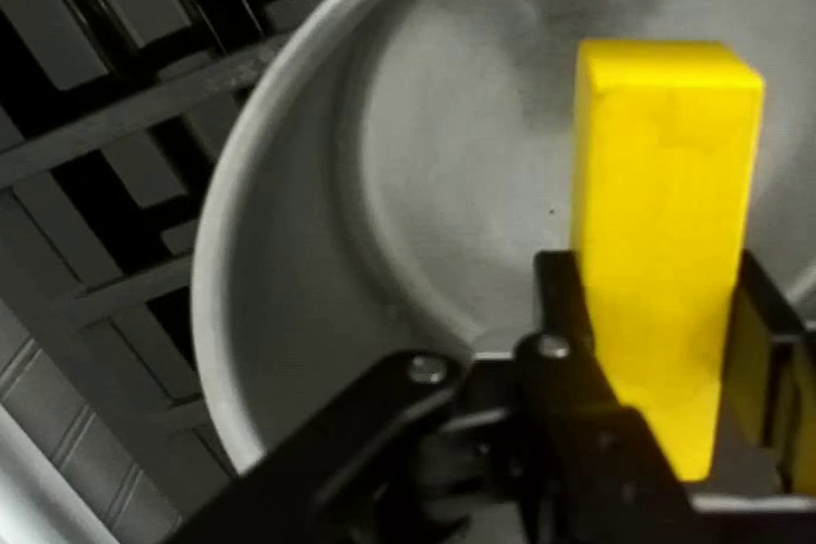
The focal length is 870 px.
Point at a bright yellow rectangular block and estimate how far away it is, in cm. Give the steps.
Location: (666, 92)
Edge pixels: (575, 251), (737, 264)
Size in pixels = sqrt((737 - 575)^2 + (264 - 251)^2) = 163 px
Physical size ≈ 3.0 cm
Depth = focal length * physical size / size in pixels = 870 * 3.0 / 163 = 16.0 cm
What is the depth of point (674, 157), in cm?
15.0
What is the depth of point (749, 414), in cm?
14.5
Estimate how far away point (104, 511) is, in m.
0.407
